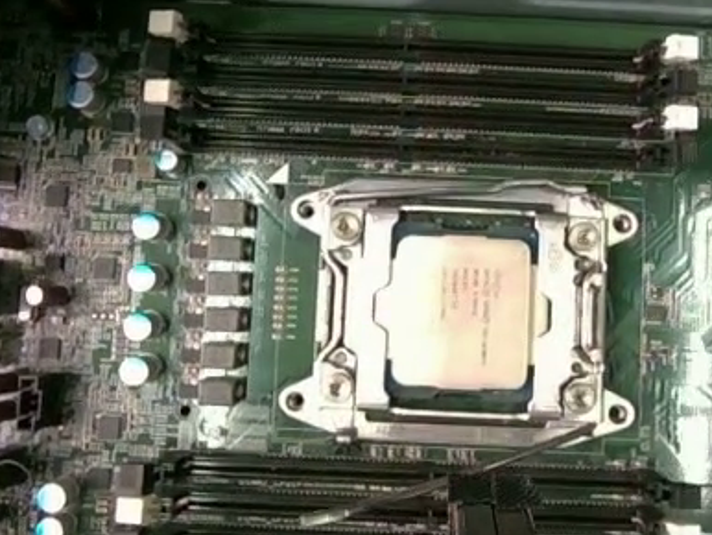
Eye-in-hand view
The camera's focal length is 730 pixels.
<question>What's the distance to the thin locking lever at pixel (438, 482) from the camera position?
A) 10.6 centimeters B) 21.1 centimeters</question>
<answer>B) 21.1 centimeters</answer>
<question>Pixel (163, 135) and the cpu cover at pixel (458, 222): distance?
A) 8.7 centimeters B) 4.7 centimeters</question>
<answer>A) 8.7 centimeters</answer>
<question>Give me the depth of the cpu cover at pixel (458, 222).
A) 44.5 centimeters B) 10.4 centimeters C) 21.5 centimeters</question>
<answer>C) 21.5 centimeters</answer>
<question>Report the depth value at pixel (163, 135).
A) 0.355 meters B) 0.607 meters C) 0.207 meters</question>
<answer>C) 0.207 meters</answer>
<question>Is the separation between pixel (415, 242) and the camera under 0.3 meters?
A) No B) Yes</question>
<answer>B) Yes</answer>
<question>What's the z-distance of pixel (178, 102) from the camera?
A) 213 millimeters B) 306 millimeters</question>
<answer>A) 213 millimeters</answer>
